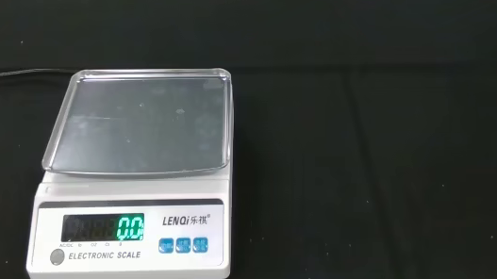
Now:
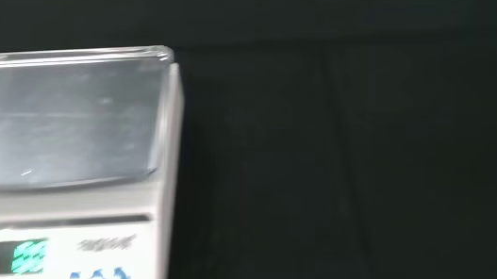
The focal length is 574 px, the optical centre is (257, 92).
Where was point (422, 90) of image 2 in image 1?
[431, 113]
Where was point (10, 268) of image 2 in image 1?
[115, 235]
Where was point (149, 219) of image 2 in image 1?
[221, 202]
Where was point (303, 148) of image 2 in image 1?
[333, 156]
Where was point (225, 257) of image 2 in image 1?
[275, 238]
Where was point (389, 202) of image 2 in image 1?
[404, 200]
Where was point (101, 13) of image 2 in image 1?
[159, 37]
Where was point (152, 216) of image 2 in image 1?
[224, 200]
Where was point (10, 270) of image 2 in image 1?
[115, 237]
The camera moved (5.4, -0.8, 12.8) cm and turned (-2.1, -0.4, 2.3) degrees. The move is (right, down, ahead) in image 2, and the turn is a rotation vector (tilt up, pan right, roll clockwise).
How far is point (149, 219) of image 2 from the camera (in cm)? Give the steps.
In image 1: (221, 202)
Lens distortion: small
Without the rotation = (221, 202) rotated by (2.1, 0.4, -2.3) degrees = (229, 182)
Shift in x = 229 - 149 = 80 px
Pixels from centre = 229 - 257 = -28 px
Depth = (focal length × move right - pixels from centre × move ahead) / shift = (574 × 5.4 - (-28) × 12.8) / 80 = (3099.6 - (-358.4)) / 80 = 3458 / 80 = 43.2 cm
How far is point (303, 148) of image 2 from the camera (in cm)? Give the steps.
In image 1: (333, 156)
Lens distortion: small
Without the rotation = (333, 156) rotated by (2.1, 0.4, -2.3) degrees = (339, 132)
Shift in x = 339 - 303 = 36 px
Pixels from centre = 339 - 257 = 82 px
Depth = (focal length × move right - pixels from centre × move ahead) / shift = (574 × 5.4 - 82 × 12.8) / 36 = (3099.6 - 1049.6) / 36 = 2050 / 36 = 56.9 cm
